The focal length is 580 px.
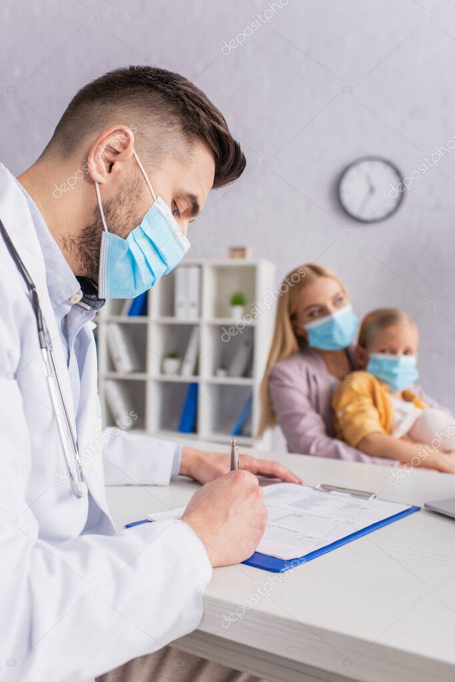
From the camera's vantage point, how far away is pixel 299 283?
221cm

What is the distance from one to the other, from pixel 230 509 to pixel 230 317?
278 centimetres

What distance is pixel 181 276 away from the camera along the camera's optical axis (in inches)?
136

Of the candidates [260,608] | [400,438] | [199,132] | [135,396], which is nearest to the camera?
[260,608]

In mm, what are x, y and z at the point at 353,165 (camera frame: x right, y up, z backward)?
(719, 1003, -3320)

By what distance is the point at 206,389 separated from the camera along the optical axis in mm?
3465

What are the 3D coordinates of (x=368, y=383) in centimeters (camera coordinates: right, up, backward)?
(50, -15, -208)

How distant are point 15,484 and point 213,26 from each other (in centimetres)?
339

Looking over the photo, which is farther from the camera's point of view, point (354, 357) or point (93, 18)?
point (93, 18)

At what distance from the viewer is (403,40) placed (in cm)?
319

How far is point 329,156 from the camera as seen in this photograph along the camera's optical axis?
339 cm

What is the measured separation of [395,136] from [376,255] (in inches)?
26.5

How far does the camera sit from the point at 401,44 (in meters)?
3.20

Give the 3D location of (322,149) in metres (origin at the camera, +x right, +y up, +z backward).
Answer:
(0.56, 1.12, -3.40)

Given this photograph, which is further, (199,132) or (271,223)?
(271,223)

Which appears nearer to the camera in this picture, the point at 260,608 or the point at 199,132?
the point at 260,608

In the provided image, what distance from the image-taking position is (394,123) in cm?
326

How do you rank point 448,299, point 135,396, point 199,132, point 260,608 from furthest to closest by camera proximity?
1. point 135,396
2. point 448,299
3. point 199,132
4. point 260,608

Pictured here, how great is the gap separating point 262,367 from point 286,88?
1666mm

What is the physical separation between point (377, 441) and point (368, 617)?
4.45 ft

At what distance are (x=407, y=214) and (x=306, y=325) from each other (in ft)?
4.63

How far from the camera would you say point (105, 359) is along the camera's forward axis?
364cm

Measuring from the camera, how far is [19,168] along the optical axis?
158 inches
